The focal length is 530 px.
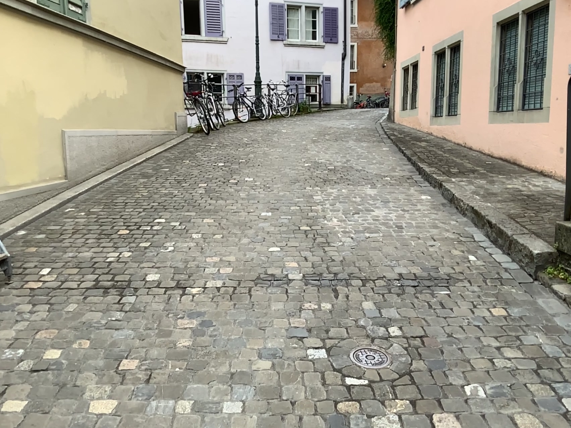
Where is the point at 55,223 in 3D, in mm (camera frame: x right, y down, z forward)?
(-1931, 82, 4445)

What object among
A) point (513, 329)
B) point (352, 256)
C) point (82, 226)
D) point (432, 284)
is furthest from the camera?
point (82, 226)

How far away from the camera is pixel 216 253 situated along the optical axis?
12.5 feet

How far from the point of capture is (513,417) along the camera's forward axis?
2132 mm

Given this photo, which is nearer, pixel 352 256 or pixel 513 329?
pixel 513 329

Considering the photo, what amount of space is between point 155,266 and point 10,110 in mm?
2082

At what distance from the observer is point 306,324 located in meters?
2.82

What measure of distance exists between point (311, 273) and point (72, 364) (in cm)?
158

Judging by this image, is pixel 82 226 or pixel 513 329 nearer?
pixel 513 329

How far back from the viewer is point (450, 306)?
3026mm

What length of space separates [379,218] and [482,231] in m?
0.86

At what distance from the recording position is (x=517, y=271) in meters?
3.51

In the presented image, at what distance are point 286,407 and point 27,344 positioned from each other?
1.34 m

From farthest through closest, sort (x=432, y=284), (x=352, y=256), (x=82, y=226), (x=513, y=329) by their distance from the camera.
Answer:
1. (x=82, y=226)
2. (x=352, y=256)
3. (x=432, y=284)
4. (x=513, y=329)

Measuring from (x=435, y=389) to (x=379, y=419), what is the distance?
0.33 meters

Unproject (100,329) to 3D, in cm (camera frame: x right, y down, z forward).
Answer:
(-95, 59, 274)

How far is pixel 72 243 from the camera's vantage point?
13.1 feet

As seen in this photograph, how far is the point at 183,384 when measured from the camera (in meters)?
2.30

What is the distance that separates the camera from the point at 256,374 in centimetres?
238

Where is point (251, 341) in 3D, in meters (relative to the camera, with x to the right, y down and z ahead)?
(-0.17, 0.63, 2.64)

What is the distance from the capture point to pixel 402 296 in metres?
3.15

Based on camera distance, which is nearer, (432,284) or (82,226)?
(432,284)

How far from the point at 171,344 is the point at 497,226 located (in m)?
2.65
